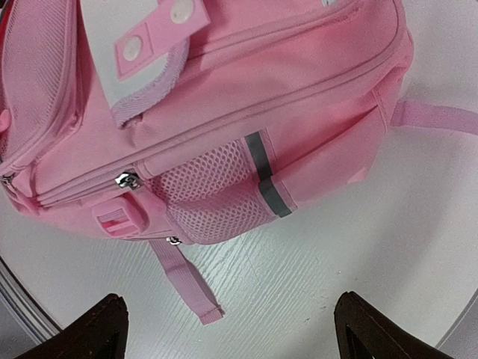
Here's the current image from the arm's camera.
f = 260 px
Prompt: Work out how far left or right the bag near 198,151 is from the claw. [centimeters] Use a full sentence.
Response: Measured sideways from the fingers, the position of the bag near 198,151 is 2.2 cm left.

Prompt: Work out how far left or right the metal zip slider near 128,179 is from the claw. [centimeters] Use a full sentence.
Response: Measured sideways from the fingers, the position of the metal zip slider near 128,179 is 6.5 cm left.

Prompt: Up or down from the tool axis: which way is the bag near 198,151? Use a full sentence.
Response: For pointing at the bag near 198,151, the required vertical shift in the gripper frame is up.

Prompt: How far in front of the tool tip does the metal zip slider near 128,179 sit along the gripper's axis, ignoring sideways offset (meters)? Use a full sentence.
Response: The along-axis distance from the fingertips to the metal zip slider near 128,179 works out to 0.070 m.

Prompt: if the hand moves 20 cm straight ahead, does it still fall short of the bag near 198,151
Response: No.

